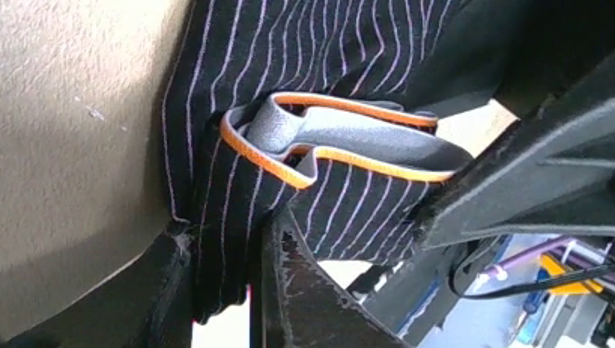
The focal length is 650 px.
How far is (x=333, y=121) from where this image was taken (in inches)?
5.95

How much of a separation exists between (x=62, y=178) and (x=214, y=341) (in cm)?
10.1

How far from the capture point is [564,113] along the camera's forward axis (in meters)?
0.16

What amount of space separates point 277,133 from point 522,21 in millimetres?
107

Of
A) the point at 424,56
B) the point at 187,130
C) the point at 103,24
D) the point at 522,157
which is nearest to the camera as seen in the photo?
the point at 103,24

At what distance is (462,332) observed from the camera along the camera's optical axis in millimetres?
545

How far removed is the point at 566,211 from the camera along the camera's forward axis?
18.8 cm

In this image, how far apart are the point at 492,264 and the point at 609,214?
0.33 m

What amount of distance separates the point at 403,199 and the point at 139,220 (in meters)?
0.07

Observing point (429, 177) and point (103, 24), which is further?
point (429, 177)

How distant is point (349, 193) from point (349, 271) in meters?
0.12

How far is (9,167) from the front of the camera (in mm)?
105

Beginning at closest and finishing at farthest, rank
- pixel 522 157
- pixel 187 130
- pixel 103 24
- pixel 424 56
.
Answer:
pixel 103 24 < pixel 187 130 < pixel 522 157 < pixel 424 56

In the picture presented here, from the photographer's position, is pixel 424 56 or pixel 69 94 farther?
pixel 424 56

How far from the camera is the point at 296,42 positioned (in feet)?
0.48

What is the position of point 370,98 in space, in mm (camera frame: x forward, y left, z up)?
(176, -17, 21)

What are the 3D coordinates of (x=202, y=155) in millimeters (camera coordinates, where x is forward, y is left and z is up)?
(136, 22, 4)

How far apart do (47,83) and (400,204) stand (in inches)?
3.70

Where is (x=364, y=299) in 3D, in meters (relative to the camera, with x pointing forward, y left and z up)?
(0.304, -0.025, -0.056)

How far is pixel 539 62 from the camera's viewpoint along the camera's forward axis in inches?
8.32

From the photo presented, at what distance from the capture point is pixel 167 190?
5.54 inches

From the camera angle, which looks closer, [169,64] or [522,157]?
[169,64]

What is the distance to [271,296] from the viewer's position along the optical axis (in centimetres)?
9.6
